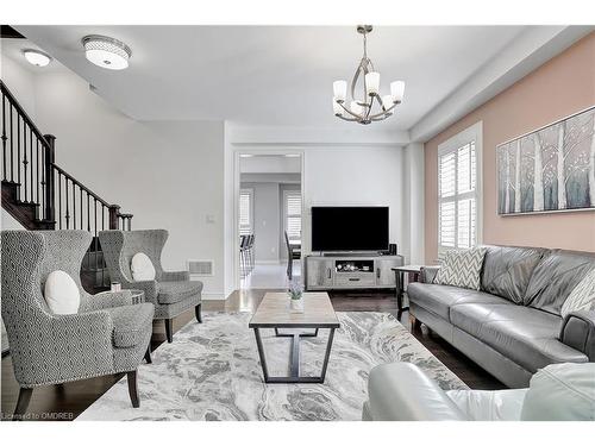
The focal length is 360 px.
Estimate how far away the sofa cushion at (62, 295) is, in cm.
220.7
